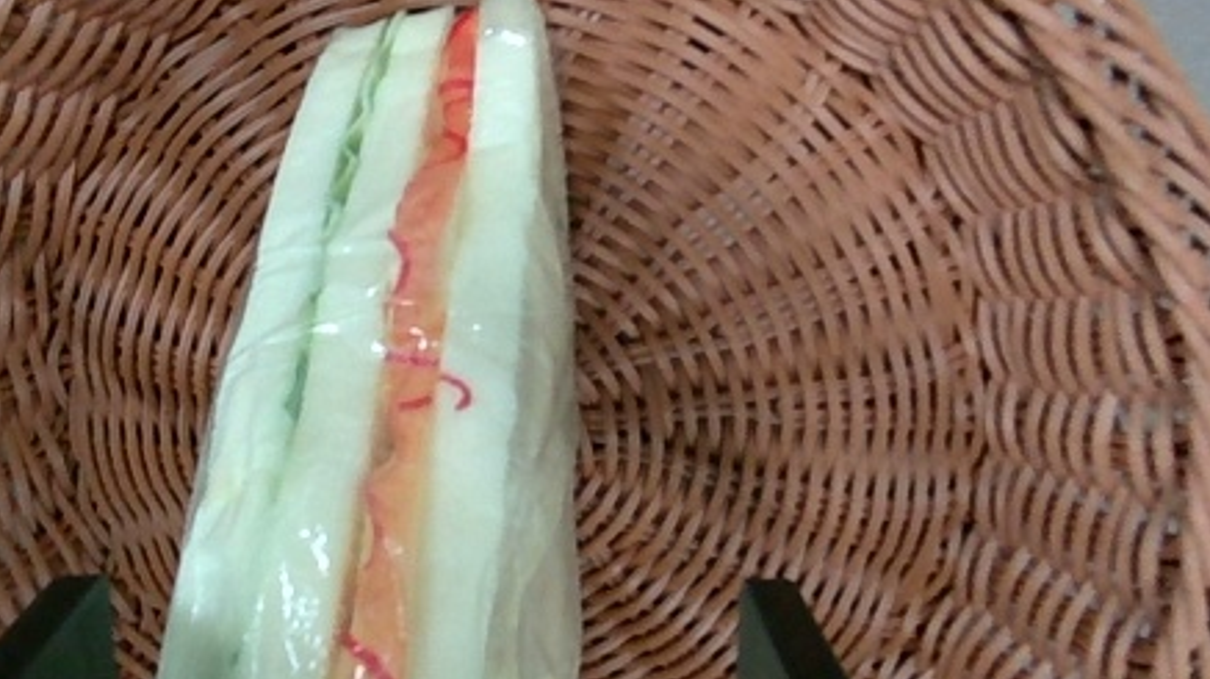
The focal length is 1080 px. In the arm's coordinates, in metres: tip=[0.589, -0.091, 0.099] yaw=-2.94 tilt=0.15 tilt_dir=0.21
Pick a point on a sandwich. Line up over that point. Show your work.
Sandwich: at (383, 486)
Where the gripper would land: (434, 594)
Error right in the image: about -0.006 m
Error up in the image: about 0.020 m
Image right, in the arm's axes = (cos(yaw), sin(yaw)) = (cos(-2.94), sin(-2.94)) = (-0.980, -0.200)
Image up, in the arm's axes = (-sin(yaw), cos(yaw)) = (0.200, -0.980)
Move = error right * image right + error up * image up = -0.006 * (-0.980, -0.200) + 0.020 * (0.200, -0.980) = (0.010, -0.018) m
New position = tip + move = (0.589, -0.091) + (0.010, -0.018) = (0.599, -0.109) m
Distance to move = sqrt(0.010^2 + (-0.018)^2) = 0.021 m
Lined up to begin with (within 0.02 m)? 0.021 >= 0.02, so no
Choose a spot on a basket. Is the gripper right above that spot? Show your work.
Basket: at (923, 209)
Where the gripper would land: (434, 594)
Error right in the image: about 0.087 m
Error up in the image: about 0.050 m
Image right, in the arm's axes = (cos(yaw), sin(yaw)) = (cos(-2.94), sin(-2.94)) = (-0.980, -0.200)
Image up, in the arm's axes = (-sin(yaw), cos(yaw)) = (0.200, -0.980)
Move = error right * image right + error up * image up = 0.087 * (-0.980, -0.200) + 0.050 * (0.200, -0.980) = (-0.075, -0.066) m
New position = tip + move = (0.589, -0.091) + (-0.075, -0.066) = (0.514, -0.157) m
Distance to move = sqrt((-0.075)^2 + (-0.066)^2) = 0.100 m
Lined up (within 0.02 m)? 0.100 >= 0.02, so no
